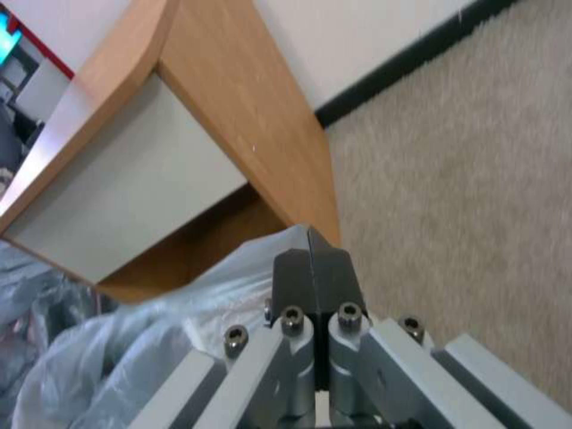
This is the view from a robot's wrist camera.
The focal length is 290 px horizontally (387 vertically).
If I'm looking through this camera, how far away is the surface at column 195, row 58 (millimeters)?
333
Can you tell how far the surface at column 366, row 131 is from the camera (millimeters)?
707
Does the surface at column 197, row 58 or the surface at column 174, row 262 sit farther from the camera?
surface at column 174, row 262
